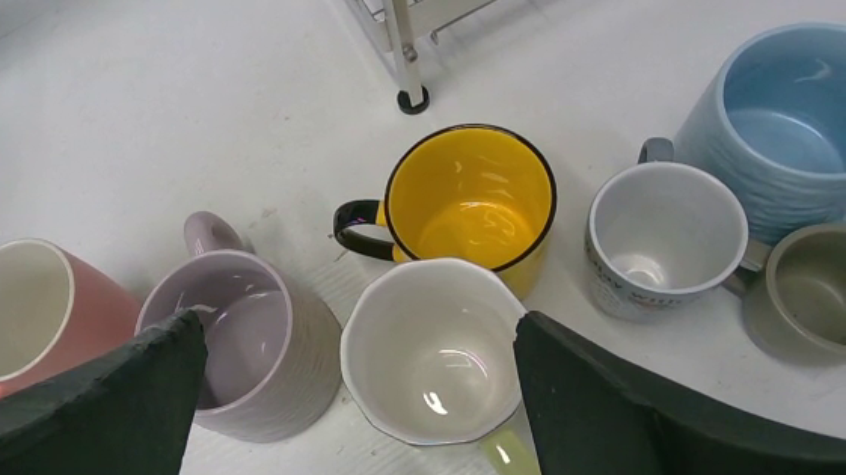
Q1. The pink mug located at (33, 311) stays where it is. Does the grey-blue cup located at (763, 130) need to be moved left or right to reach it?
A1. Left.

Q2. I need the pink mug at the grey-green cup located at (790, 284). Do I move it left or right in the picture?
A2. Right.

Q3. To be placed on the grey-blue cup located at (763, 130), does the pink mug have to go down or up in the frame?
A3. Up.

